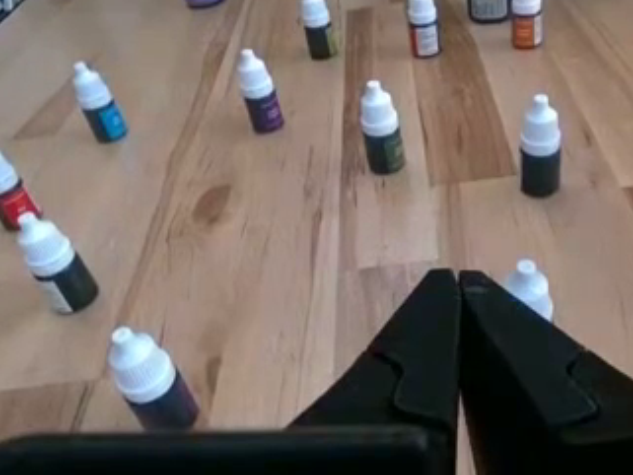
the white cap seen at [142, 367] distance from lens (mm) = 202
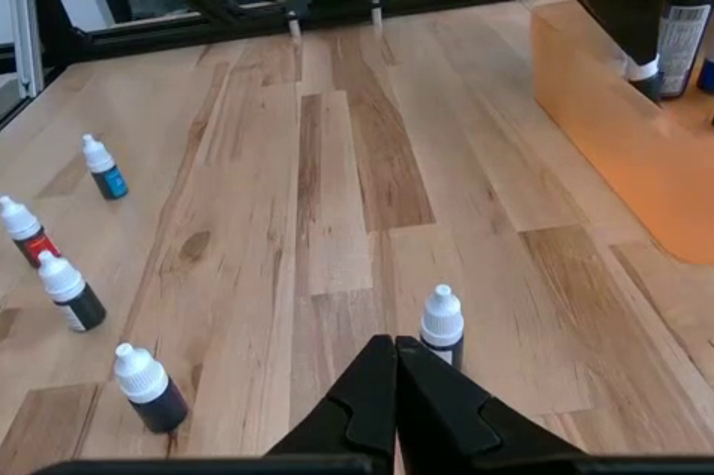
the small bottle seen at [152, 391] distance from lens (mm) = 196
